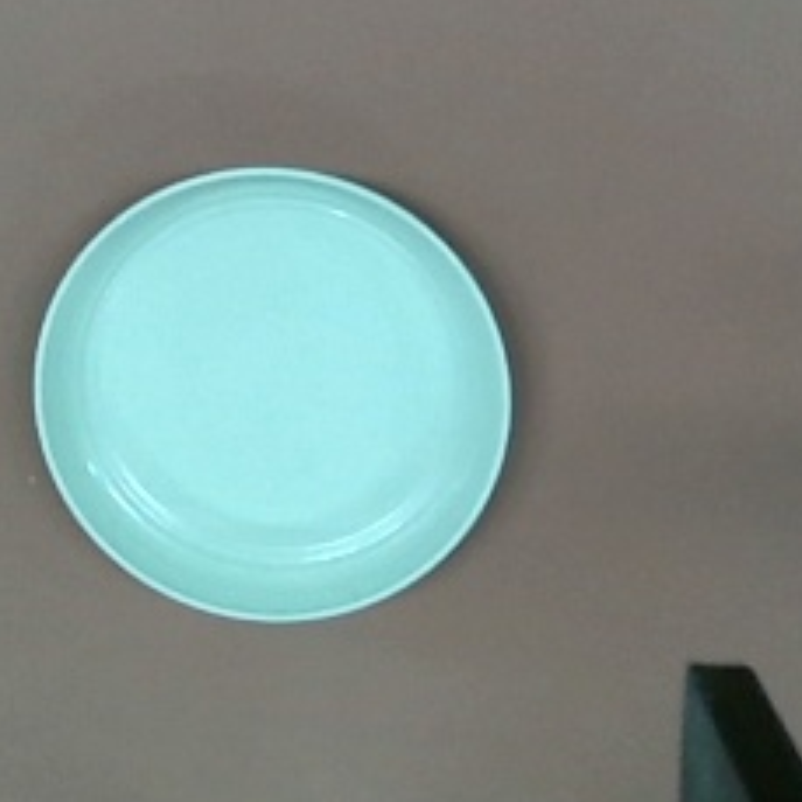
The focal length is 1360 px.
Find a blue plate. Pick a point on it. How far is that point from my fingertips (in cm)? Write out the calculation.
Where the fingertips would meet: pixel (297, 695), depth ≈ 16.4 cm
Blue plate: pixel (274, 372), depth ≈ 58.0 cm
Forward = object depth − fingertip depth = 58.0 − 16.4 = 41.6 cm
Right of the fingertips ≈ -3.7 cm
Down from the fingertips ≈ 1.3 cm
Distance = √(forward² + right² + down²) = √(41.6² + (-3.7)² + 1.3²) = 41.8 cm
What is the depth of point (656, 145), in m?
0.56
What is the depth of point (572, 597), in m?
0.60
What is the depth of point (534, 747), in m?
0.61
